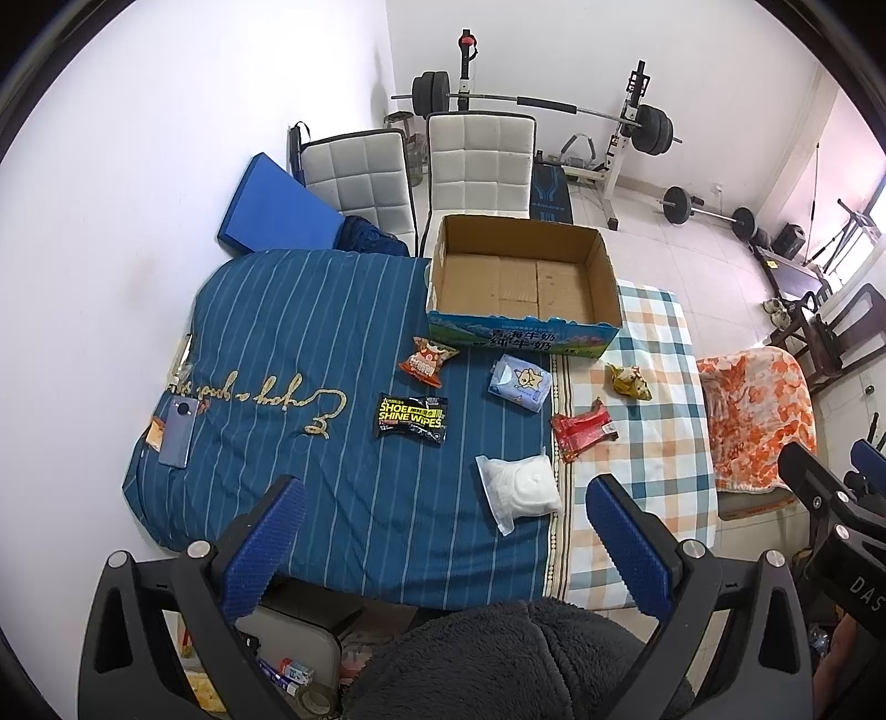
Prompt: When passing the black shoe wipes pack at pixel 411,416 over to the red wrapper, does the object travel leftward in the photo?
Response: no

Prompt: To shove the phone toward the middle of the image, which side of it do you press on, left or right?
Response: left

Prompt: Held up as a printed transparency and seen from its printed side, which side of the black shoe wipes pack at pixel 411,416 would the phone be on, right or left?
Response: left

